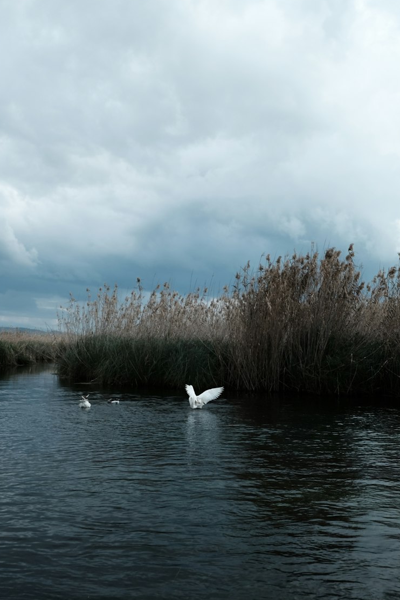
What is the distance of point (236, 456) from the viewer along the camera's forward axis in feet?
16.3

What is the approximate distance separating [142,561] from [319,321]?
25.9ft

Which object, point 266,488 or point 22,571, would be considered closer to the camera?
point 22,571

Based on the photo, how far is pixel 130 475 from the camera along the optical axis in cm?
424

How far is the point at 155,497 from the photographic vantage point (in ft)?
12.1

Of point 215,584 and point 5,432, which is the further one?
point 5,432

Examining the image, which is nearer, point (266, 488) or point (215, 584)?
point (215, 584)

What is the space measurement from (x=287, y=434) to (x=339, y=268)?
5141mm

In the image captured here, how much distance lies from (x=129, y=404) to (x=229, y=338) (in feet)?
10.3

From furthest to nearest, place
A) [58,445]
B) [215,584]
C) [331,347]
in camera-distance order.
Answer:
[331,347], [58,445], [215,584]

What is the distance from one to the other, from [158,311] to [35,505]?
10166 mm

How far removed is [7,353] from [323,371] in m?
13.6

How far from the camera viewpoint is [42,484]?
13.1ft

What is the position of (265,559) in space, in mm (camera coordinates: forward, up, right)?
(2733, -1195, 303)

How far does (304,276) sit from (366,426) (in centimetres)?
424

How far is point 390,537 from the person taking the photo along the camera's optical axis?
3014 millimetres

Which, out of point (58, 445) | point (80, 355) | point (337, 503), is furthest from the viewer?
point (80, 355)

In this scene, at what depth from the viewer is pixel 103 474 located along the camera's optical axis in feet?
14.0

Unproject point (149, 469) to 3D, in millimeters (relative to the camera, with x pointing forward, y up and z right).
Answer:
(4446, -1279, -379)

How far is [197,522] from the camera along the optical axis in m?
3.22

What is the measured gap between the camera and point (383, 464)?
4.69 meters

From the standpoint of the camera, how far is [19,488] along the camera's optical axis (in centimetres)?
390

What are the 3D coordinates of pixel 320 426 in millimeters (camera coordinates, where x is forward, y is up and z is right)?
(6576, -1419, 1358)
